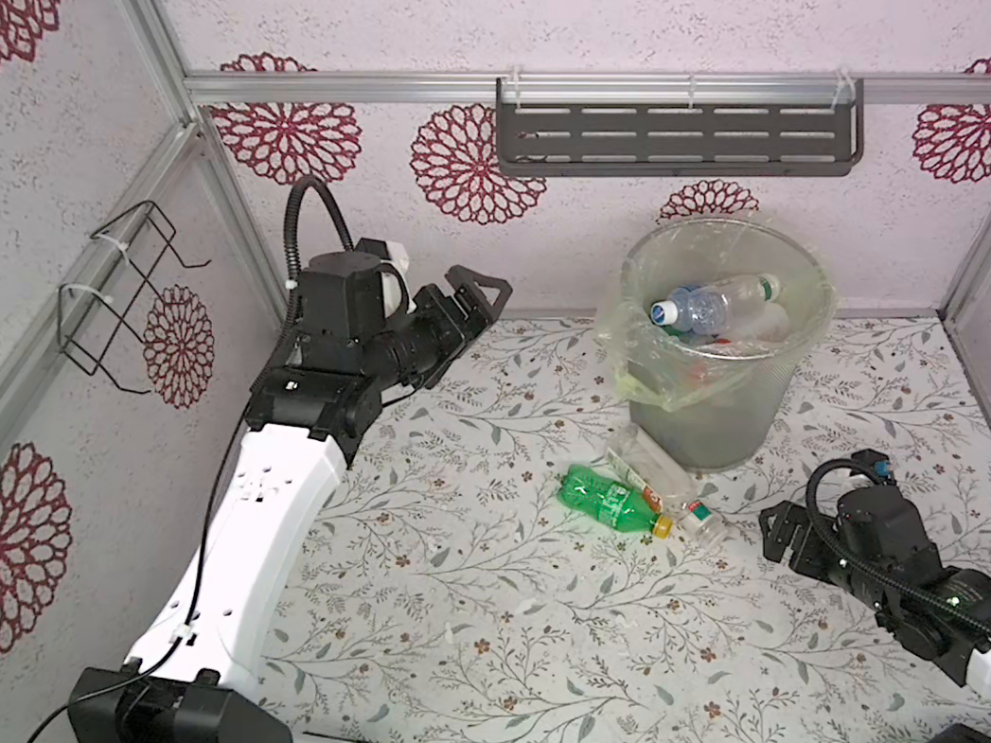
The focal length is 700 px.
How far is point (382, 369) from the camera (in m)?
0.613
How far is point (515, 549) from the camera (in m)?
0.955
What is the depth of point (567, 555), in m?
0.952
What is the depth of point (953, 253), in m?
1.193
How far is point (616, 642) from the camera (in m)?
0.875
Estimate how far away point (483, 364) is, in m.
1.169
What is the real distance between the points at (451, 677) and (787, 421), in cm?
61.0
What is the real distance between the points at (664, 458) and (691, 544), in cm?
12.2
